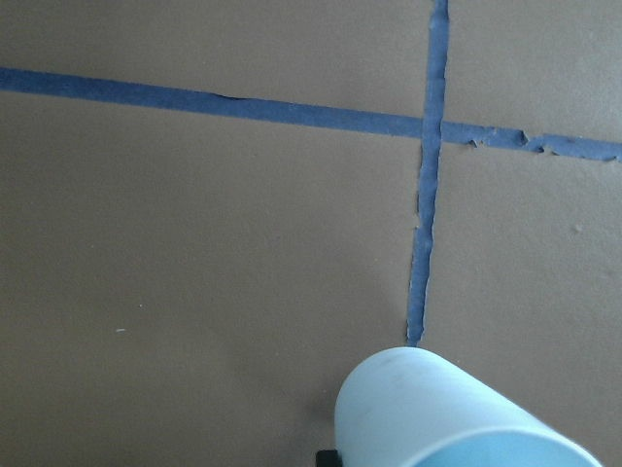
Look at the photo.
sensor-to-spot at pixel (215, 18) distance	8.0 inches
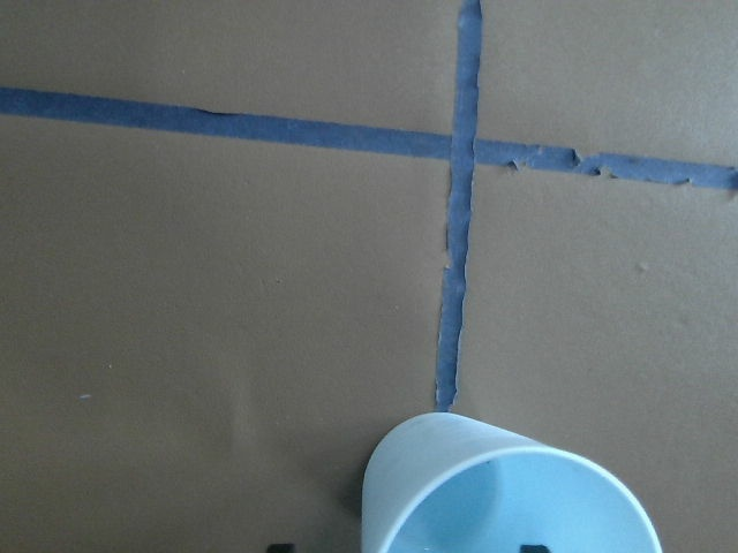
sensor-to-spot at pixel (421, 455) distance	6.6 inches
